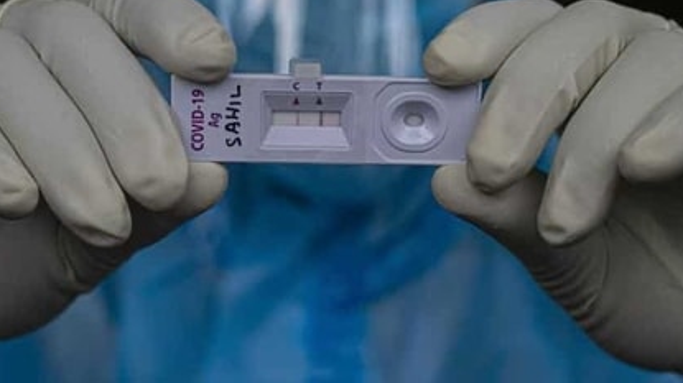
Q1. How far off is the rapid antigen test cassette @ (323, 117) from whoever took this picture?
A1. approx. 63 cm

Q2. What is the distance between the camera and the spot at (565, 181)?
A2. approx. 62 cm

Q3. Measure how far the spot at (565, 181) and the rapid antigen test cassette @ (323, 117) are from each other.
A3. approx. 6 cm

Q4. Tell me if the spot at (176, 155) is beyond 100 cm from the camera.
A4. no

